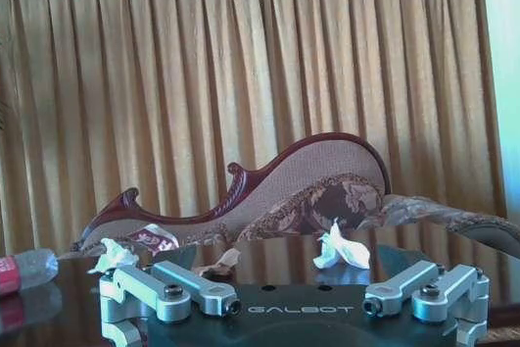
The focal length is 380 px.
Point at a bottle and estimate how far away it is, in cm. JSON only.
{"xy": [4, 275], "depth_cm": 61.6}
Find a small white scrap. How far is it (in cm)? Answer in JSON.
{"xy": [337, 248], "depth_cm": 60.7}
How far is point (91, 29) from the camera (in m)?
2.542
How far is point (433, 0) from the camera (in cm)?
260.0
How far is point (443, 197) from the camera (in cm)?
256.4
